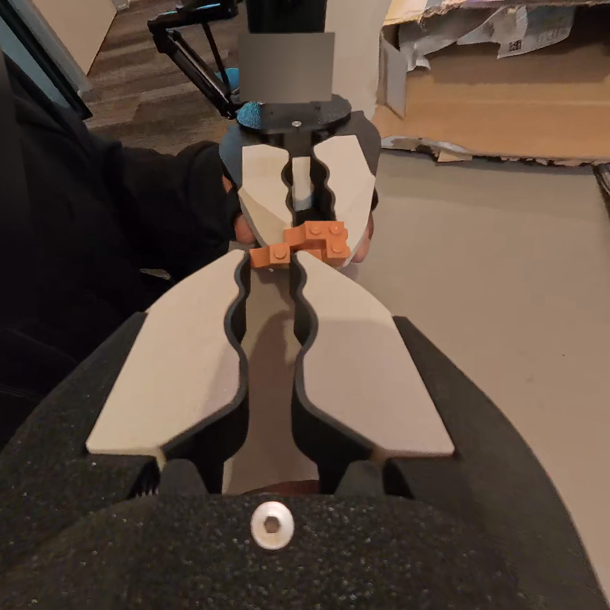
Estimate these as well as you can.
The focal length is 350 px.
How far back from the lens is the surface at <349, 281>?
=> About 11.1 centimeters
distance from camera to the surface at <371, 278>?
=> About 29.5 centimeters
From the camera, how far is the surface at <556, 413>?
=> About 23.9 centimeters
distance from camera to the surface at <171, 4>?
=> About 232.7 centimeters
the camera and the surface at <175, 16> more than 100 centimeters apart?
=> No
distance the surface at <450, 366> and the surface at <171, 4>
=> About 329.2 centimeters
